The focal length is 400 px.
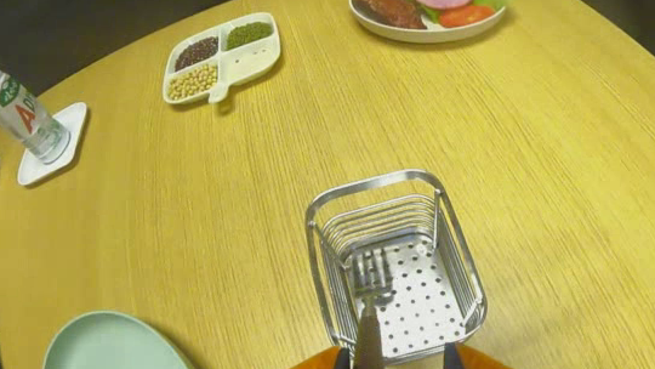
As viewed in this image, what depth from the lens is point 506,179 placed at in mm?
298

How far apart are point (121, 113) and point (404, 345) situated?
0.49 meters

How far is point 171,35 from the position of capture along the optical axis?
0.60m

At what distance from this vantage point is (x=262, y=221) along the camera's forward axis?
13.15 inches

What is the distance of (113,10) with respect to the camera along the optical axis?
1.863 feet

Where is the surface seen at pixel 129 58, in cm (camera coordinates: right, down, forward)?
(-35.3, -24.6, 60.0)

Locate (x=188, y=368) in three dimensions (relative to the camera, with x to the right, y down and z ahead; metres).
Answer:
(-0.105, 0.146, 0.243)

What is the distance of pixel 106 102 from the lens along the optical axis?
21.04 inches

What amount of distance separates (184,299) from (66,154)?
1.117 feet

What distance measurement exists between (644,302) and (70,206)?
58.9 cm

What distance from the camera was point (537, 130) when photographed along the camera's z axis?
1.040ft

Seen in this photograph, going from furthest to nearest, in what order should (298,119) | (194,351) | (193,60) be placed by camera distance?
1. (193,60)
2. (298,119)
3. (194,351)

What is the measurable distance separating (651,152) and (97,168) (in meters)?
0.61

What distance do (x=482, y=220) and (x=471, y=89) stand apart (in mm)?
166

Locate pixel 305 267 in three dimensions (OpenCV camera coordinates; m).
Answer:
(-0.018, 0.072, 0.298)

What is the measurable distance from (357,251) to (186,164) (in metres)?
0.22

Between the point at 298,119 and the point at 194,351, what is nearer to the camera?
the point at 194,351

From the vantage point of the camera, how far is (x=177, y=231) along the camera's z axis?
1.157 ft

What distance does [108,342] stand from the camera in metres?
0.29

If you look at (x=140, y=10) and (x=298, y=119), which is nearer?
(x=298, y=119)

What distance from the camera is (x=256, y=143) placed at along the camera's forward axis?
15.43 inches

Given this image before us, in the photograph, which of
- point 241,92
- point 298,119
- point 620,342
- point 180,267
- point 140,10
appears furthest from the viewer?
point 140,10

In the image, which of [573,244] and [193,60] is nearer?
[573,244]
